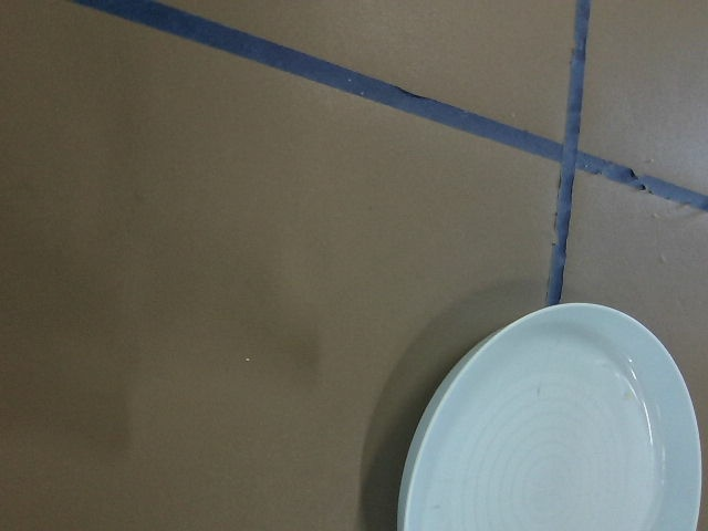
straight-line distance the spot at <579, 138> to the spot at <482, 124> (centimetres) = 6.3
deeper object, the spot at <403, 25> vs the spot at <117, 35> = spot at <403, 25>
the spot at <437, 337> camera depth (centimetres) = 23.4
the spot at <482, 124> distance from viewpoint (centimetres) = 24.7
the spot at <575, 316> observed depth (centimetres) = 25.0
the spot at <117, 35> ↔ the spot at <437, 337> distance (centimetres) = 17.4
